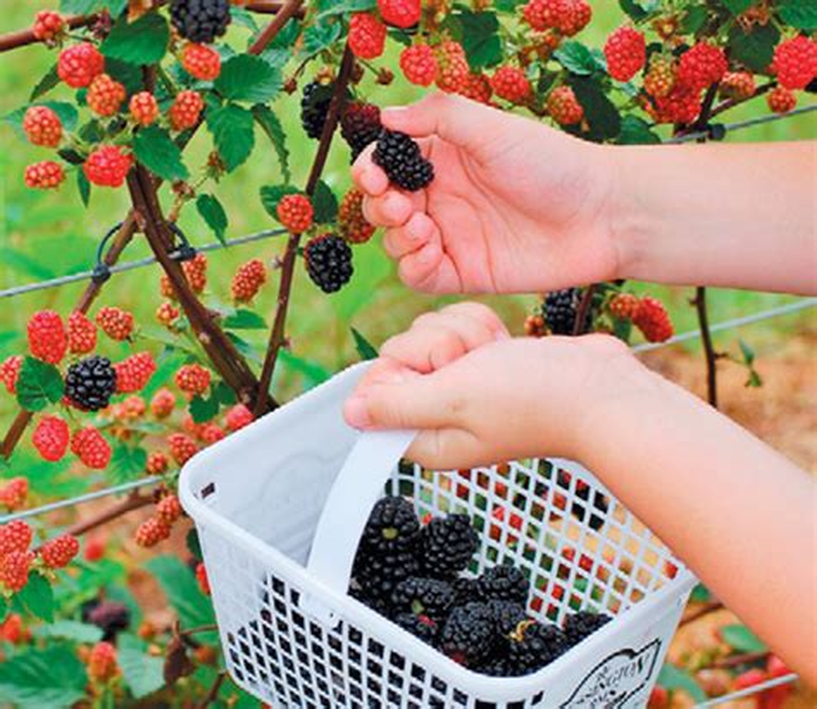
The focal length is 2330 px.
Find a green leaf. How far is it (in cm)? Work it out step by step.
Location: (274, 137)
Opposite edges: (261, 106), (290, 180)
Apparent span = sqrt((290 - 261)**2 + (180 - 106)**2) = 79 px
Physical span ~ 2.8 cm
Depth = focal length * physical span / apparent span = 2330 * 2.8 / 79 = 82.6 cm
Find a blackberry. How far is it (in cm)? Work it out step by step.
Location: (447, 545)
Opposite edges: (430, 575), (466, 514)
Apparent span = sqrt((466 - 430)**2 + (575 - 514)**2) = 71 px
Physical span ~ 2.6 cm
Depth = focal length * physical span / apparent span = 2330 * 2.6 / 71 = 85.3 cm
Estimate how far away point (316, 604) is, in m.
0.755
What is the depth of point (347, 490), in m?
0.758
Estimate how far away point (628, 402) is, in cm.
74.4
